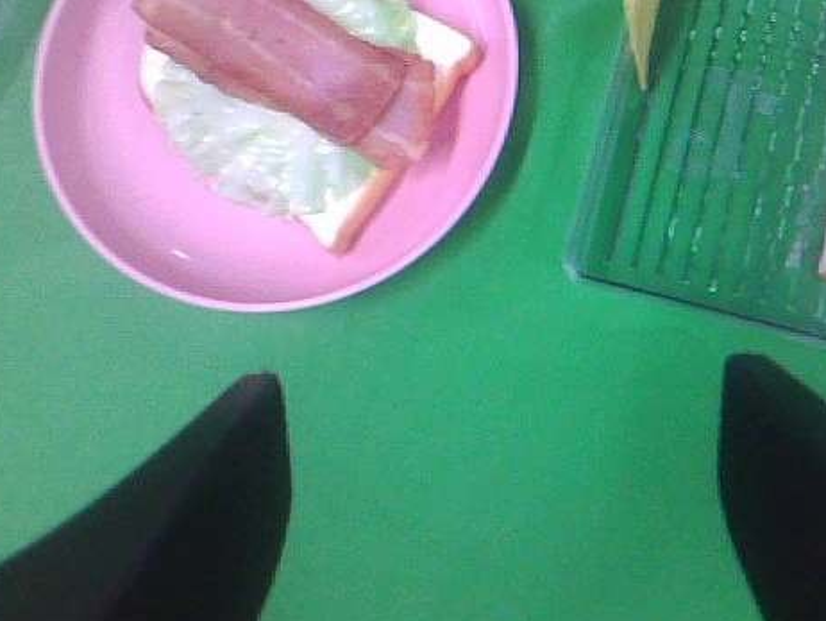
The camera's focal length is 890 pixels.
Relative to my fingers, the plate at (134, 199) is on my left.
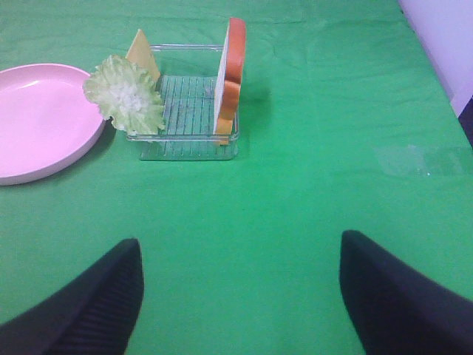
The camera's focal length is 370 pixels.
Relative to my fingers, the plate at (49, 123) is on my left.
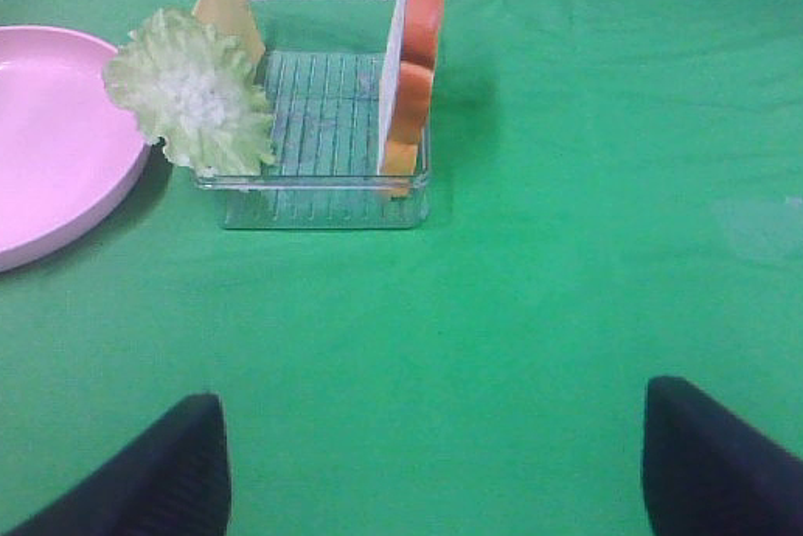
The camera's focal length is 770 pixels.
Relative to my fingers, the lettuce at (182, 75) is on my left.
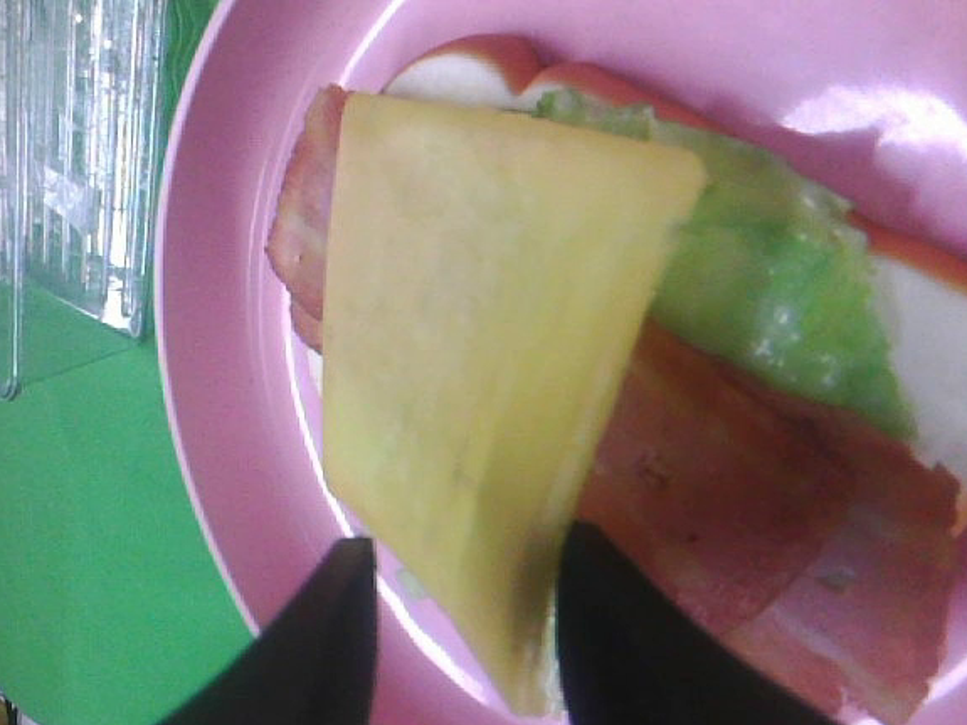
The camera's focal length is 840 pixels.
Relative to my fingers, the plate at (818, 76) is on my right.
